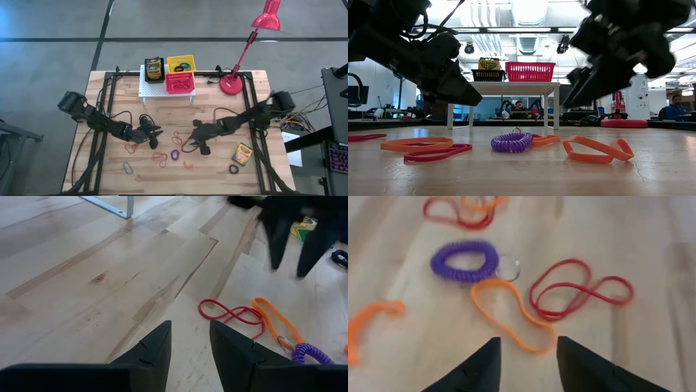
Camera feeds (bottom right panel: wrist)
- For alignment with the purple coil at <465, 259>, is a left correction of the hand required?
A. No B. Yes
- B
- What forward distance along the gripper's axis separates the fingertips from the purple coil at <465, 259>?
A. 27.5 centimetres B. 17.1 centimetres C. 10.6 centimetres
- C
